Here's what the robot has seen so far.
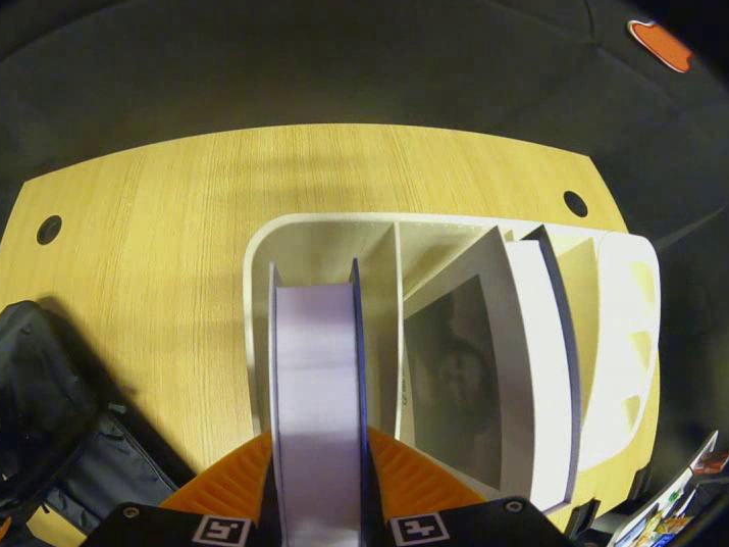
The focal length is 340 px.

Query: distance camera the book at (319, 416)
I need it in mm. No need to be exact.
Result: 113 mm
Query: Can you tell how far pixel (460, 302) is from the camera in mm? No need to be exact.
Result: 189 mm
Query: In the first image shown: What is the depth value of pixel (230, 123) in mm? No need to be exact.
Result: 393 mm
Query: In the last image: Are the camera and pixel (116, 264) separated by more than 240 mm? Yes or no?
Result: Yes
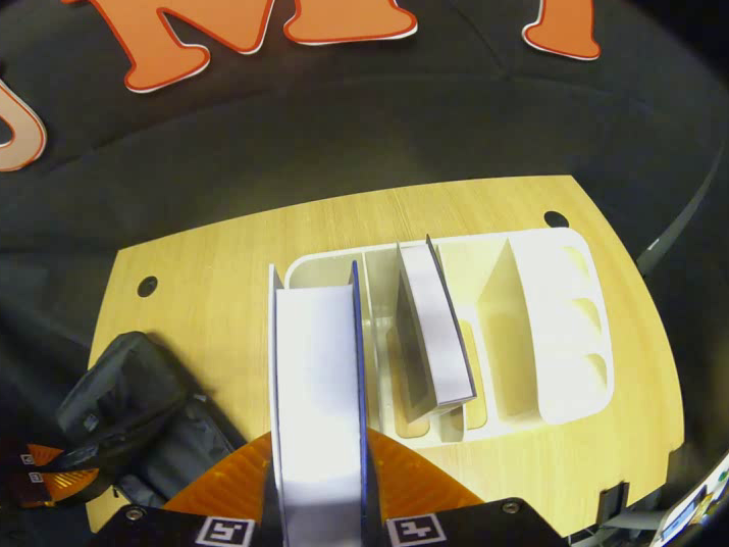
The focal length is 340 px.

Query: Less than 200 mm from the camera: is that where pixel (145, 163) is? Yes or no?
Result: No
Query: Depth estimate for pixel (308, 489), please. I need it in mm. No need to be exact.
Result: 94 mm
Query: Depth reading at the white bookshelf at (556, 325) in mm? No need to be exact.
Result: 298 mm
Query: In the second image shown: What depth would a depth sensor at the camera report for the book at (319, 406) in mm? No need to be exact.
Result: 110 mm
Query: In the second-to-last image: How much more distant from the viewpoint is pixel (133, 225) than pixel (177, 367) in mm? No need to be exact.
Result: 53 mm
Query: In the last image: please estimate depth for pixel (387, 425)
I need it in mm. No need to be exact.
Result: 386 mm
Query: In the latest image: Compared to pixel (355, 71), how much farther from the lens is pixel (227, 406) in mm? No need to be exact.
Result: 90 mm
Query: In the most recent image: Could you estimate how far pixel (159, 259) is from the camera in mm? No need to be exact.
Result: 623 mm
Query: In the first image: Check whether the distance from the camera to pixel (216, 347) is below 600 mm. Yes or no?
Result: Yes
